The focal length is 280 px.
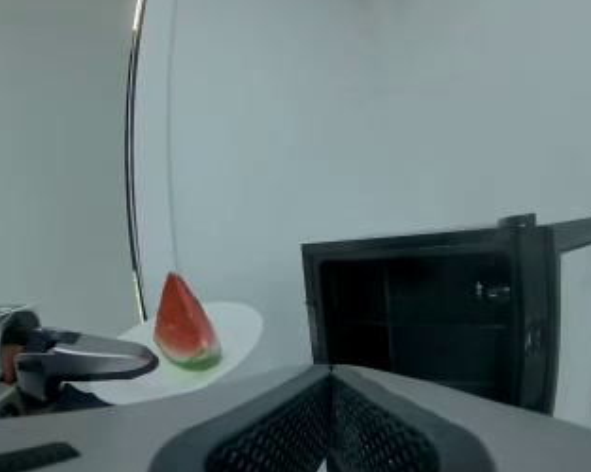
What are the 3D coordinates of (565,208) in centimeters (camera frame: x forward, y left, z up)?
(68.9, -87.4, 8.8)

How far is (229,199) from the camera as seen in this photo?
34.30 inches

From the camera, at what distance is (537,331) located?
0.275m

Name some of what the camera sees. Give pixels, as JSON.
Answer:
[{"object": "black fridge", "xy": [423, 312]}]

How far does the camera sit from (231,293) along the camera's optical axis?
853mm

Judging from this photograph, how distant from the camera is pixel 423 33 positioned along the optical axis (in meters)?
1.001

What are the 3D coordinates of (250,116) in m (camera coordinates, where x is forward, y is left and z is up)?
(0.916, 0.157, 0.401)

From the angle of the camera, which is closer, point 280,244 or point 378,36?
point 280,244

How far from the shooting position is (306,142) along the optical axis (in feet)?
3.316

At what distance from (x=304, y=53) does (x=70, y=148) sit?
927 millimetres

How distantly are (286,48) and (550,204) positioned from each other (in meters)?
1.125

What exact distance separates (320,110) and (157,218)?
0.703 meters

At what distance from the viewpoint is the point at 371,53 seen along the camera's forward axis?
1.203 meters

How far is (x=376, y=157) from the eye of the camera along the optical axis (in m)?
1.163

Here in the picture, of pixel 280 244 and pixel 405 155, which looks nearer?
pixel 280 244

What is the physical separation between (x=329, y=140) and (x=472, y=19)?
2.539 feet

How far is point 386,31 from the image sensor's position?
3.761 feet

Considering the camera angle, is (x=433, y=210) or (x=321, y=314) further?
(x=433, y=210)
